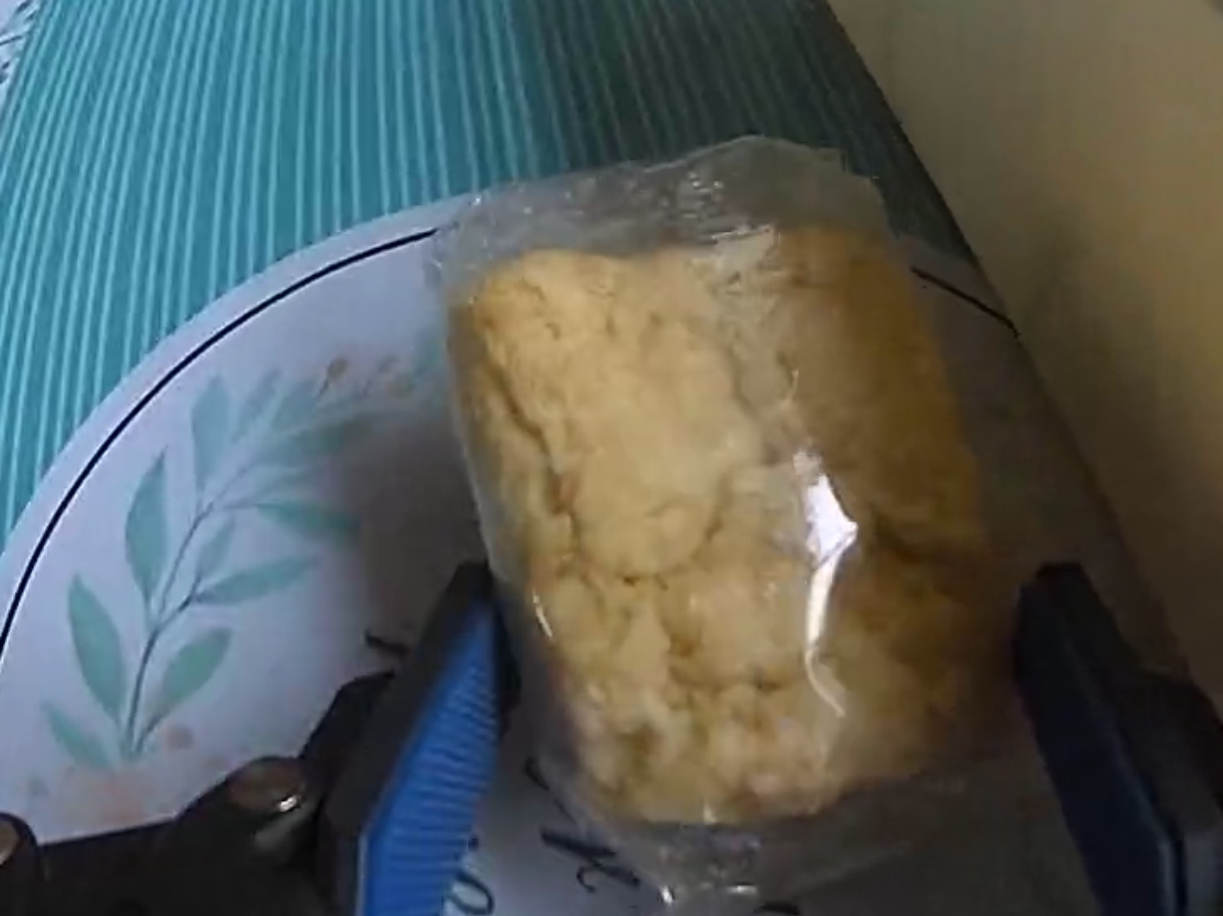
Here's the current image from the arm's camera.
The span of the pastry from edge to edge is 55 millimetres.
